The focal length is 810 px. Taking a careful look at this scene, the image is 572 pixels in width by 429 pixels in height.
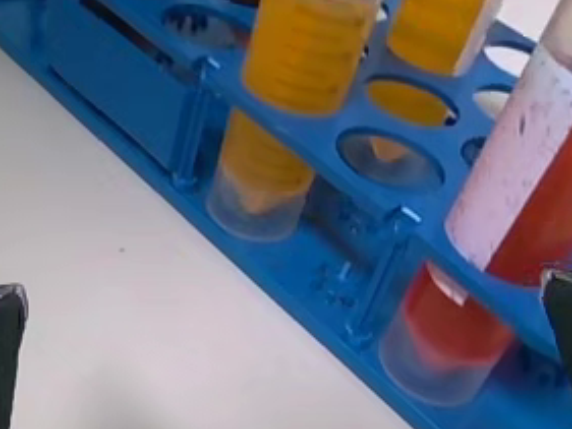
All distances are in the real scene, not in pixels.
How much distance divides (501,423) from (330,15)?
10.8cm

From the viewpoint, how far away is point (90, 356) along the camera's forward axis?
0.18 meters

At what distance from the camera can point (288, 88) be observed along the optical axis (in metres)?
0.21

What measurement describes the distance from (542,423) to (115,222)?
12.4cm

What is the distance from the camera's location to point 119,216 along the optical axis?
0.23 meters

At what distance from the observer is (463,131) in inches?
9.09

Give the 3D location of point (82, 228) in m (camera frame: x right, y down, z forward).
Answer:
(-0.055, 0.004, 0.218)

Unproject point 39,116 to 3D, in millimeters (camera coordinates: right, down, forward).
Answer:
(-77, -31, 253)

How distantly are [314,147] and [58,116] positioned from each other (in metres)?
0.10

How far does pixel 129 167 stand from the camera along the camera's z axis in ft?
0.81

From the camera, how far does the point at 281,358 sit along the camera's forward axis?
0.665 feet

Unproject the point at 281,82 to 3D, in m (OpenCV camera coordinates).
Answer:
(-0.001, -0.033, 0.208)

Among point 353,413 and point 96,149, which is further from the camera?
point 96,149

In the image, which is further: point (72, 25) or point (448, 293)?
point (72, 25)

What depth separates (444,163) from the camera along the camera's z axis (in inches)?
8.38

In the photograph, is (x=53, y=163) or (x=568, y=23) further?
(x=53, y=163)

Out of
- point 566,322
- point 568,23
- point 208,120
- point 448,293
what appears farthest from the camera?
point 208,120

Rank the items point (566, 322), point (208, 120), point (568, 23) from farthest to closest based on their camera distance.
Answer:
point (208, 120) > point (568, 23) > point (566, 322)

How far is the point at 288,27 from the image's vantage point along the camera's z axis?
0.20 metres

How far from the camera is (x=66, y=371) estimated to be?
0.18 metres

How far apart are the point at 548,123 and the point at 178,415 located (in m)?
0.10

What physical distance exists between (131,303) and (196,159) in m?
0.06

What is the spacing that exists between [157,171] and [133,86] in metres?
0.03
